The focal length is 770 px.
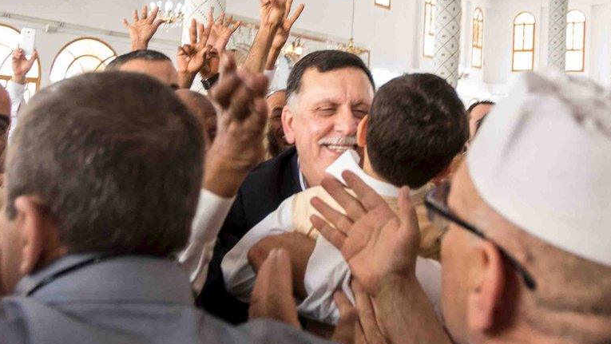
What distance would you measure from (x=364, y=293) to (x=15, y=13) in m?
14.4

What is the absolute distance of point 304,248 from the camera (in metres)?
1.87

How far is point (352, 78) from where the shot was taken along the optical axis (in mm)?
2678

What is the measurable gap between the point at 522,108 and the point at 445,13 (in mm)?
10186

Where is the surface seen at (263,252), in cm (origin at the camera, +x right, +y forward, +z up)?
(-10, 184, -19)

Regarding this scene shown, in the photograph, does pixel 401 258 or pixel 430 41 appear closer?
pixel 401 258

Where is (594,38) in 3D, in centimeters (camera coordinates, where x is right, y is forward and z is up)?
(961, 2535, 444)

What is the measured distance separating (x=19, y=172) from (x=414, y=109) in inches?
39.0

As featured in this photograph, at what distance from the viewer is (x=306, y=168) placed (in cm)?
260

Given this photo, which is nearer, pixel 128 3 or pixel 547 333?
pixel 547 333

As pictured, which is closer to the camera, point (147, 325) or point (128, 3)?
point (147, 325)

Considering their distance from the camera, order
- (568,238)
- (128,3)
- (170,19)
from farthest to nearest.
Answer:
(128,3) > (170,19) > (568,238)

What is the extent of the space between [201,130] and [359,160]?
1027mm

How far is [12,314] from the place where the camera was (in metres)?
1.03

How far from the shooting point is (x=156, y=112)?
3.73 feet

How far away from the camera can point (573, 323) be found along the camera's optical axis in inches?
39.0

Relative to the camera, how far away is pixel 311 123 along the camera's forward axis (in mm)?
2656

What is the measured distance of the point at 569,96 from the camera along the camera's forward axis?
1059 mm

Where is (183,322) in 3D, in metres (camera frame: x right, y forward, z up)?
(-0.17, 1.08, -0.21)

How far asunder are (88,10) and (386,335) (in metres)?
15.0

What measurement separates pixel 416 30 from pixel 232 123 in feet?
74.0

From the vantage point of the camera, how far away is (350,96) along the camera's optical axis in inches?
105

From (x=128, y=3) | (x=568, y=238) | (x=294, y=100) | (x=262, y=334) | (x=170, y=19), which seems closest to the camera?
(x=568, y=238)
